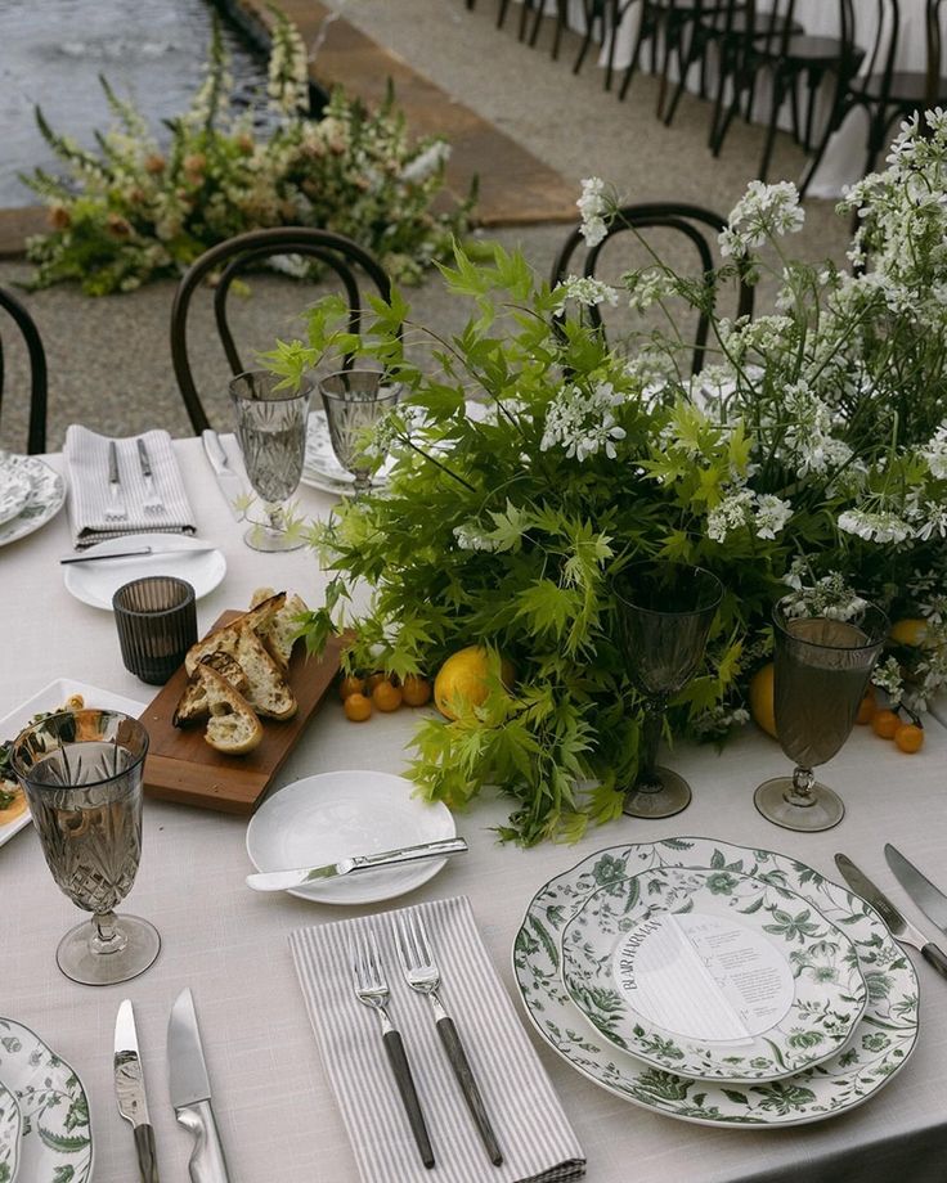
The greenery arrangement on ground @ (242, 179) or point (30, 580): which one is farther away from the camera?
the greenery arrangement on ground @ (242, 179)
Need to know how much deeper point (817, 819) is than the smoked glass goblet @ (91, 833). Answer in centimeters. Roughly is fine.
20 cm
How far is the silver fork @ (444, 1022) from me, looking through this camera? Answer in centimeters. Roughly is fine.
123 cm
